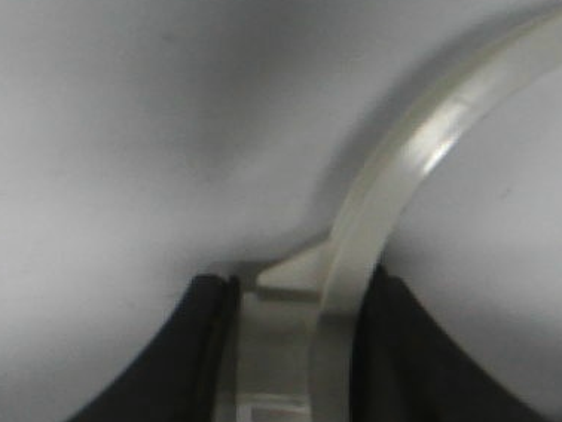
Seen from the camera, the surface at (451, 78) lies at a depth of 12 centimetres.
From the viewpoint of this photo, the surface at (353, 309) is 12 centimetres away.
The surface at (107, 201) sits 13 centimetres from the camera.
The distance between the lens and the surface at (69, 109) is 12 centimetres.
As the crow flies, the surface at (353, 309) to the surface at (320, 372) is 1 centimetre.
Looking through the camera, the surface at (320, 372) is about 12 centimetres away.
